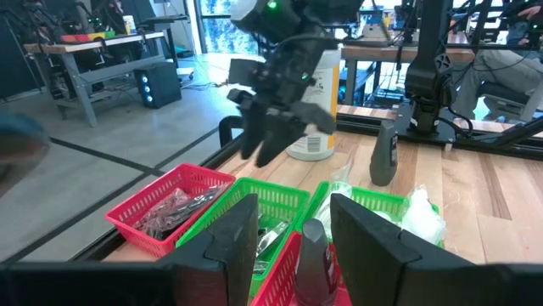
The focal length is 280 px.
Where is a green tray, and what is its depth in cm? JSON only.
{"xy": [283, 201], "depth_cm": 39.8}
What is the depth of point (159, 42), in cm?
383.0
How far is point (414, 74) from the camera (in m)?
0.556
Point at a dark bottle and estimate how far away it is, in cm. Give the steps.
Position in the image: (316, 279)
Endpoints: (298, 262), (333, 262)
Size in the image = 333 - 298 = 35 px
True size: about 3.2 cm
Distance = focal length * true size / size in the image = 280 * 3.2 / 35 = 25.6 cm
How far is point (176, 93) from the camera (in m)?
3.768
